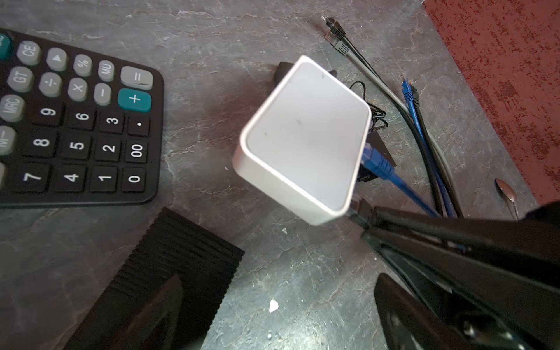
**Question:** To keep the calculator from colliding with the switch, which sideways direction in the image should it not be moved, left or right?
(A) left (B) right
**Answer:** B

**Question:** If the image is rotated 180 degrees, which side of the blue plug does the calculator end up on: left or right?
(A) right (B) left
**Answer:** A

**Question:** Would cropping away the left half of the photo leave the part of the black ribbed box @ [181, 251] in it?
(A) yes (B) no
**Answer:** B

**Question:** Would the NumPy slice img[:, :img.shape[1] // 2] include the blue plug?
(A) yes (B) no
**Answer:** B

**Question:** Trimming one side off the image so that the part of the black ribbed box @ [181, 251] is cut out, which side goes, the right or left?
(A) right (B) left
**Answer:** B

